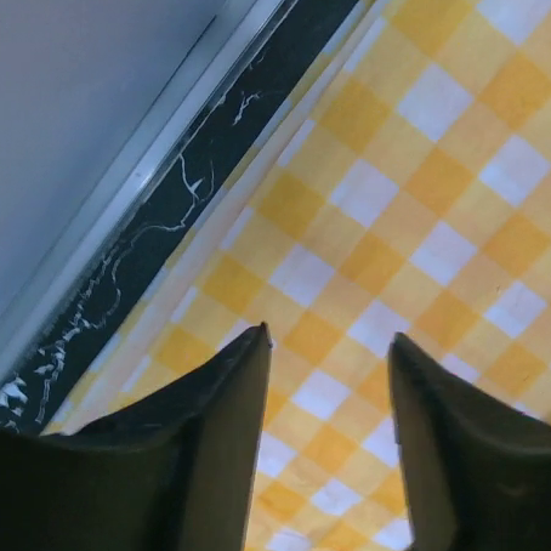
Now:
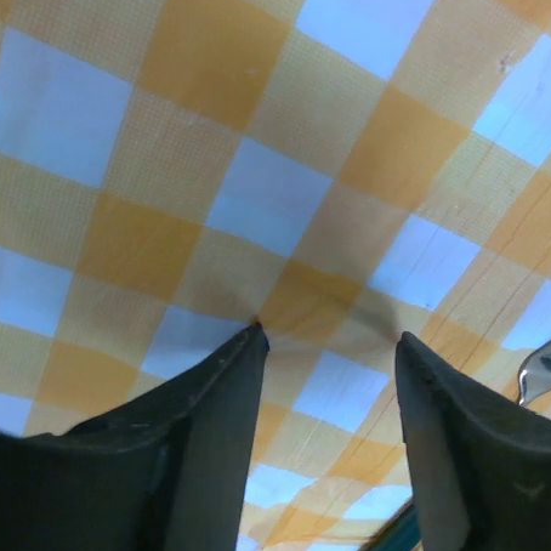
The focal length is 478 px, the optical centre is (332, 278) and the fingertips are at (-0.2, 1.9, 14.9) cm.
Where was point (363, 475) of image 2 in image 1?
[392, 505]
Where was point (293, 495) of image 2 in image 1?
[345, 509]
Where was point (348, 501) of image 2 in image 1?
[378, 526]
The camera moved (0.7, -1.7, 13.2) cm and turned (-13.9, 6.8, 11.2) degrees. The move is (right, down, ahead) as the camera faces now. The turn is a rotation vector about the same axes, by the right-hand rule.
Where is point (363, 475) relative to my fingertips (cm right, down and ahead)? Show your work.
Match in image 1: (392, 505)
Lens distortion: small
Without the rotation = (392, 505) rotated by (13.9, -6.8, -11.2) degrees = (361, 365)
Parallax in y = 365 - 475 = -110 px
Pixels from centre = 365 - 278 = 87 px
Depth = (focal length * move down - pixels from centre * move ahead) / parallax = (478 * (-1.7) - 87 * 13.2) / (-110) = (-812.6 - 1148.4) / (-110) = -1961 / (-110) = 17.8 cm
Right of the camera = (x - centre x) * depth / focal length = (363 - 332) * 17.8 / 478 = 1.2 cm
Down from the camera = (y - centre y) * depth / focal length = (475 - 278) * 17.8 / 478 = 7.3 cm
From the fingertips = (right, down, depth) - fingertips = (1.2, 7.3, 17.8) - (-0.2, 1.9, 14.9) = (1.4, 5.4, 2.9) cm
Between the fingers? no
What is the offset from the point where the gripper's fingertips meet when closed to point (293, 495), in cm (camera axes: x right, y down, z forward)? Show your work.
Match in image 1: (345, 509)
Lens distortion: small
Without the rotation = (345, 509) rotated by (13.9, -6.8, -11.2) degrees = (320, 378)
Parallax in y = 378 - 495 = -117 px
Pixels from centre = 378 - 278 = 100 px
Depth = (focal length * move down - pixels from centre * move ahead) / parallax = (478 * (-1.7) - 100 * 13.2) / (-117) = (-812.6 - 1320) / (-117) = -2132.6 / (-117) = 18.2 cm
Right of the camera = (x - centre x) * depth / focal length = (293 - 332) * 18.2 / 478 = -1.5 cm
Down from the camera = (y - centre y) * depth / focal length = (495 - 278) * 18.2 / 478 = 8.3 cm
From the fingertips = (right, down, depth) - fingertips = (-1.5, 8.3, 18.2) - (-0.2, 1.9, 14.9) = (-1.3, 6.4, 3.3) cm
Between the fingers? no
